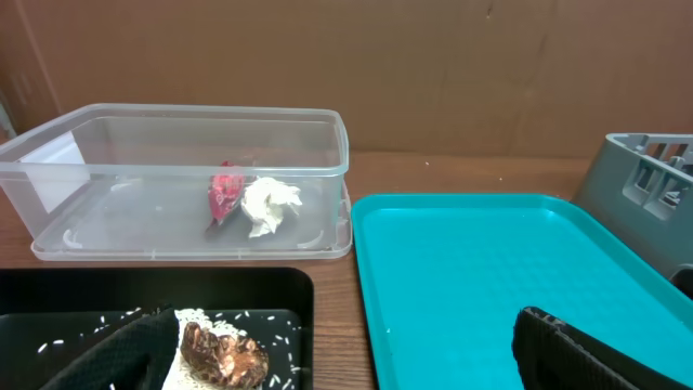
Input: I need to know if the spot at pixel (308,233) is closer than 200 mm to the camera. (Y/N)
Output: N.
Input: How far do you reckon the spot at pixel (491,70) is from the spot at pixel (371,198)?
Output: 300 mm
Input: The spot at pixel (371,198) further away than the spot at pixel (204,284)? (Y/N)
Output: Y.
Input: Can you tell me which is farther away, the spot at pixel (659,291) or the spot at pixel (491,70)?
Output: The spot at pixel (491,70) is more distant.
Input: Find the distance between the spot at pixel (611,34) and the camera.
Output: About 533 mm from the camera.
